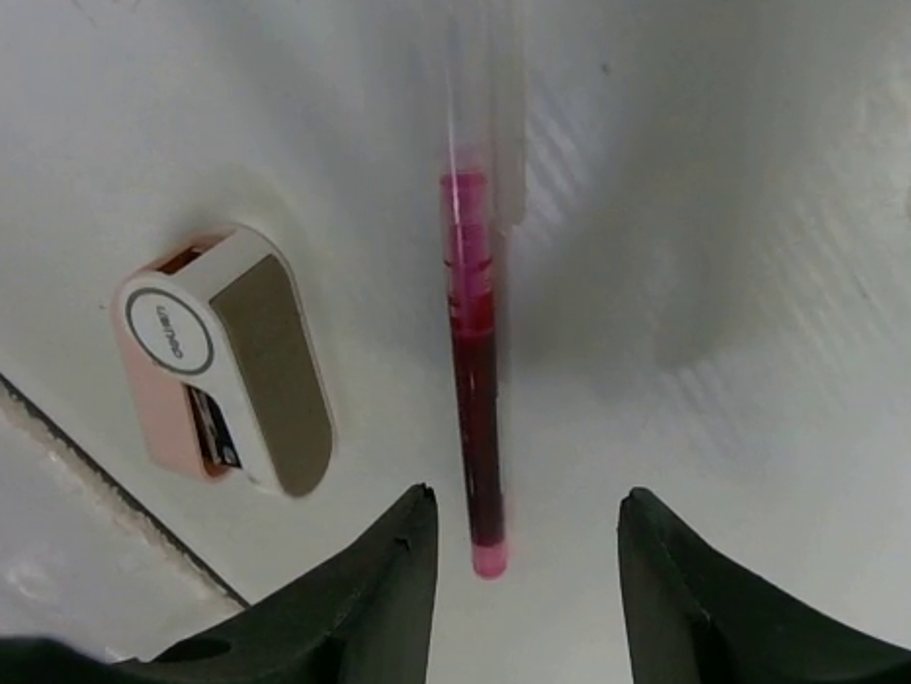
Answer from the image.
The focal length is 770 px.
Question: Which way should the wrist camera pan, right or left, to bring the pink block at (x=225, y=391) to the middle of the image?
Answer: Left.

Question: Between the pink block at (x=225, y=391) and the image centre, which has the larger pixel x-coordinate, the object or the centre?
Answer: The centre.

